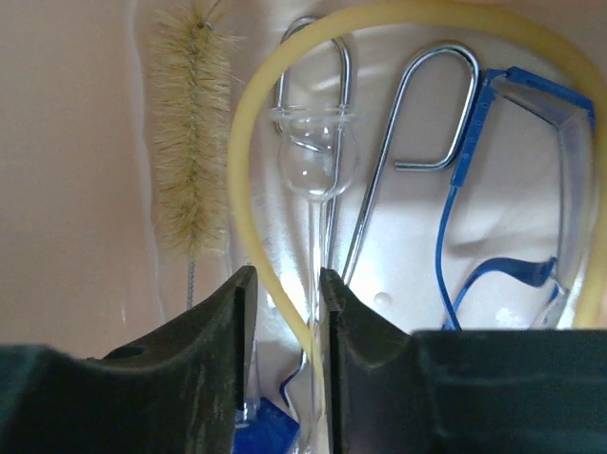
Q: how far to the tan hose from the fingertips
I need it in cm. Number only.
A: 11.5
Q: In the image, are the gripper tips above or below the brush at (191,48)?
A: below
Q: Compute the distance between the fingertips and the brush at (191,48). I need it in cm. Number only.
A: 8.6
